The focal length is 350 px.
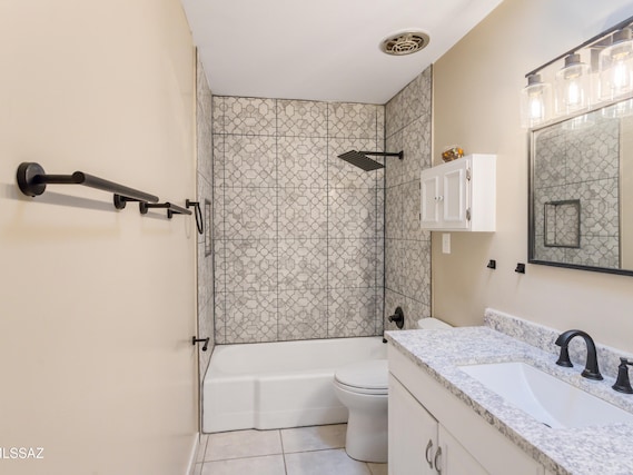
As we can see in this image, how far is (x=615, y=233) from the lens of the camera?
3.94 ft

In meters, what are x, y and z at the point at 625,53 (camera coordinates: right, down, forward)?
(0.97, -0.58, 1.15)

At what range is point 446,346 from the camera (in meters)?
1.48

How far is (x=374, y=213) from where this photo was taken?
3.15 metres

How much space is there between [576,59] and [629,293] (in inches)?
32.6

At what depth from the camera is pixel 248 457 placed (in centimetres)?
209

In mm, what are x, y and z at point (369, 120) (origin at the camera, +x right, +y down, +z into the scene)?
(467, -1034, 3119)

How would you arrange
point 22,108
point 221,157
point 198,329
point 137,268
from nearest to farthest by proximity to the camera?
point 22,108 → point 137,268 → point 198,329 → point 221,157

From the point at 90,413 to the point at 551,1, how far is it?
2087mm

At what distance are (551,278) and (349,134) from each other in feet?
6.75

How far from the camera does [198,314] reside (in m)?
2.11

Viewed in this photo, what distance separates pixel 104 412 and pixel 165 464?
2.46 feet

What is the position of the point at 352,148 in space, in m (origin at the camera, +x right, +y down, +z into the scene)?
(0.31, -0.79, 3.11)

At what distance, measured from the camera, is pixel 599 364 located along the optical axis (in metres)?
1.25

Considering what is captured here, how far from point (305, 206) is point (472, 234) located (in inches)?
57.0

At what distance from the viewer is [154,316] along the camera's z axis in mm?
1232

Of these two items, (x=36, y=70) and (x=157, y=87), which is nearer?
(x=36, y=70)

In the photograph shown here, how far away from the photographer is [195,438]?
2058mm

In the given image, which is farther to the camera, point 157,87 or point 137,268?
point 157,87

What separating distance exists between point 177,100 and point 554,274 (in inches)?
71.3

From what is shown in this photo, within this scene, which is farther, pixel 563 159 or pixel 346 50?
pixel 346 50

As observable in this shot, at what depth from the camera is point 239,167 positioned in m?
2.89

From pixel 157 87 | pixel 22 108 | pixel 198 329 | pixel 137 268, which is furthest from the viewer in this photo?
pixel 198 329
